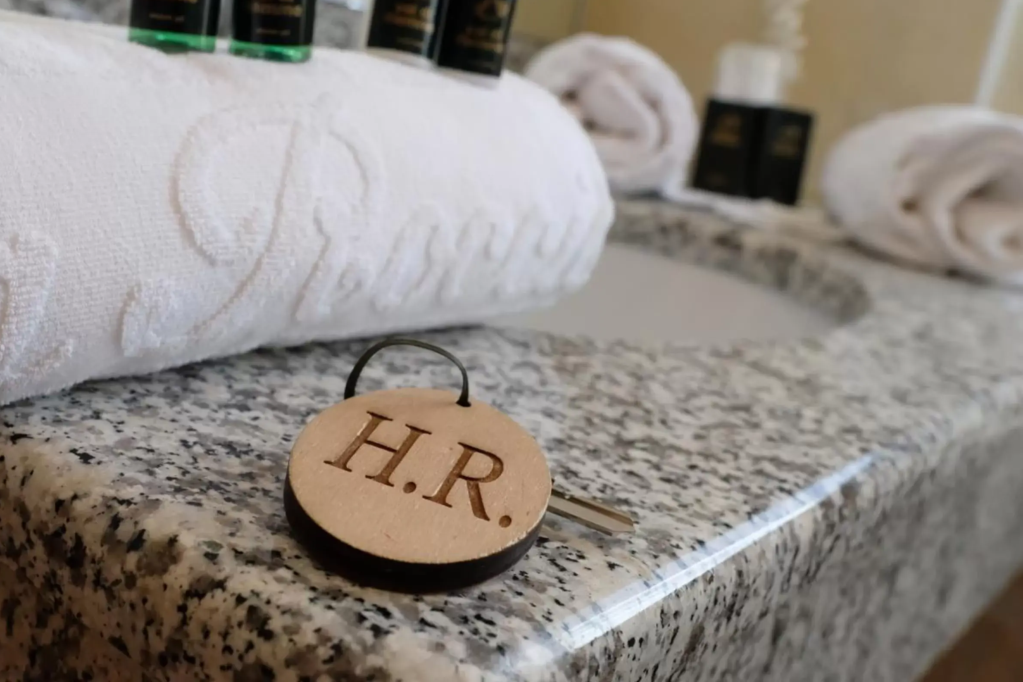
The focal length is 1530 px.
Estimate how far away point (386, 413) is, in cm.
44.9
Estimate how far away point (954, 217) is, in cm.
88.4
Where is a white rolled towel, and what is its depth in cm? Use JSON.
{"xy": [623, 108], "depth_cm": 94.5}
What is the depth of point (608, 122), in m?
0.962
